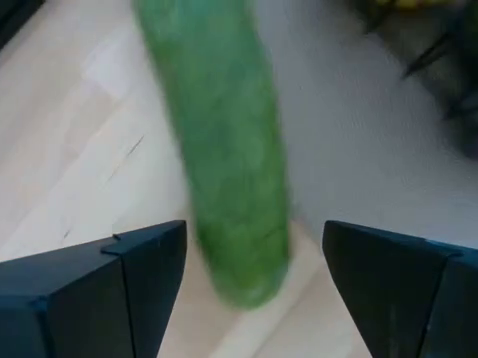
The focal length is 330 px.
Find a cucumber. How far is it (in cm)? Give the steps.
Pixel: (219, 150)
Endpoints: (182, 157), (280, 130)
Span in pixels = sqrt((280 - 182)^2 + (157 - 130)^2) = 102 px
Physical span ≈ 3.4 cm
Depth = focal length * physical span / span in pixels = 330 * 3.4 / 102 = 11.0 cm
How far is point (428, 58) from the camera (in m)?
0.145
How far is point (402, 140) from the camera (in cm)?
14.7
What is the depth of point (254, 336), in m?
0.137
